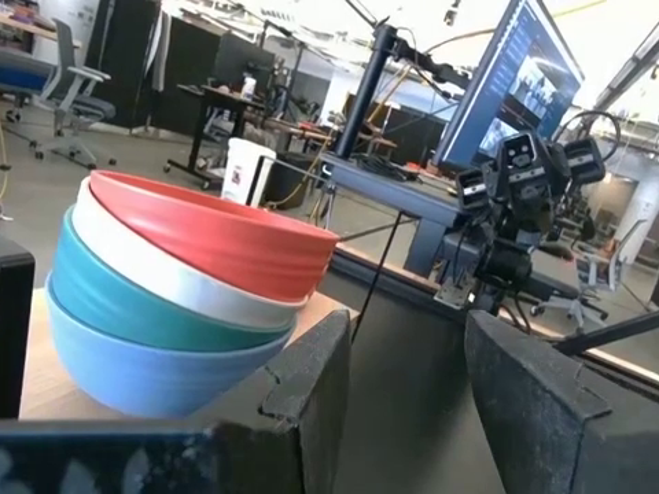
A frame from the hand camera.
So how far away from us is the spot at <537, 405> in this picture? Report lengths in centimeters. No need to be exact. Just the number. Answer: 7
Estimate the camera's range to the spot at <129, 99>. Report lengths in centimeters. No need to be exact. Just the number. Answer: 425
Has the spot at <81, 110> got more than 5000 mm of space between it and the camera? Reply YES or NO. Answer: NO
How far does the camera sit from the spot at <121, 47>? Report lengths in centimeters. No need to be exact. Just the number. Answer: 404
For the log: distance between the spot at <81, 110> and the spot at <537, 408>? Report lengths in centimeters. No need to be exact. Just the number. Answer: 415
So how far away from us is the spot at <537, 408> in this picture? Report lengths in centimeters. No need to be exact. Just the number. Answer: 7
